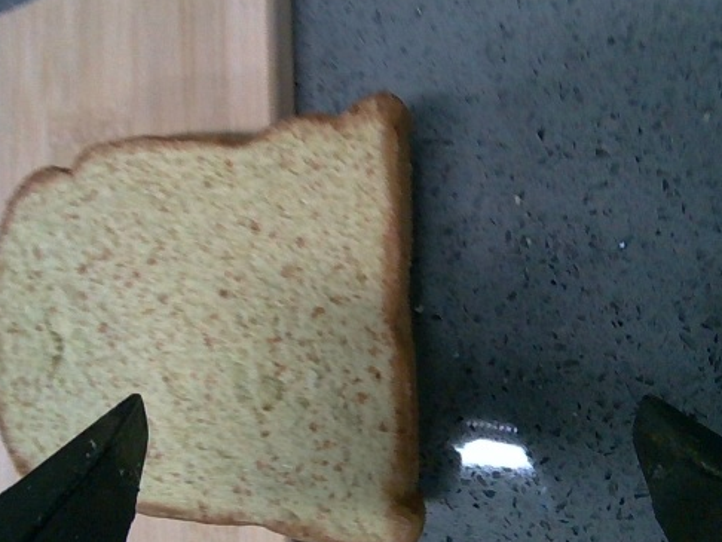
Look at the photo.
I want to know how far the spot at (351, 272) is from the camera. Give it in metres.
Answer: 0.149 m.
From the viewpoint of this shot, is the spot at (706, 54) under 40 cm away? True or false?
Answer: True.
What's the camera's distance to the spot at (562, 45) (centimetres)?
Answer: 16.3 cm.
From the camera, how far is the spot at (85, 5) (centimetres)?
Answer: 20.1 cm.
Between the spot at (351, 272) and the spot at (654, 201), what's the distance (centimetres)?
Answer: 7.9 cm.
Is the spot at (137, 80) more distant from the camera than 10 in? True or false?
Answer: False.
